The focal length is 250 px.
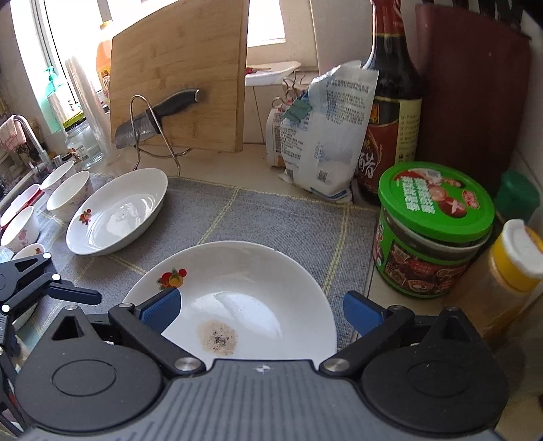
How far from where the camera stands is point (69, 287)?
0.558 feet

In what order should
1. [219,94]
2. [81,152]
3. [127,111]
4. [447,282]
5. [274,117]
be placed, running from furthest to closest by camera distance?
[81,152]
[127,111]
[274,117]
[219,94]
[447,282]

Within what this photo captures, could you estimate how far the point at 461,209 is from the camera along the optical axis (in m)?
0.140

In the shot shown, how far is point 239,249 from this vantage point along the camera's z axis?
0.214 m

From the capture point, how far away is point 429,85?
0.162 m

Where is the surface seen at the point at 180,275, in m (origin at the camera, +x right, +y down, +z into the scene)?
(-0.076, 0.040, 0.222)

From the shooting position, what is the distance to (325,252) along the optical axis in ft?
0.778

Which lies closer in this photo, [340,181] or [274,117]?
[340,181]

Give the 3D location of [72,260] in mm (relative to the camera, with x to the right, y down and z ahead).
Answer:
(-280, 42, 294)

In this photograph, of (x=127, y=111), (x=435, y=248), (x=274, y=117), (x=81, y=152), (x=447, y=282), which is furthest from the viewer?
(x=81, y=152)

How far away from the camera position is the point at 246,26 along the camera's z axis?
22.9 cm

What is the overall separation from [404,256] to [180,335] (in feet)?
0.630

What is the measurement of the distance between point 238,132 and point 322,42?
171 millimetres

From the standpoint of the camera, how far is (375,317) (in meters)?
0.093

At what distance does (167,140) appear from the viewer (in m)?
0.355

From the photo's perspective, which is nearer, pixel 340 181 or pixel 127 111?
pixel 340 181

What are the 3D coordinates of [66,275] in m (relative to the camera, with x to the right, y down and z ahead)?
(-0.279, 0.061, 0.275)

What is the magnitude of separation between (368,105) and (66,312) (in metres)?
0.250

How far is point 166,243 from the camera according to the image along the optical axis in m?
0.283

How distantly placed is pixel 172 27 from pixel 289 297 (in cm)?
40.1

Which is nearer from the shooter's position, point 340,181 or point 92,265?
point 340,181

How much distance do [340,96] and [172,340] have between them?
268 millimetres

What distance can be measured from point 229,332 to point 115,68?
52.7 centimetres
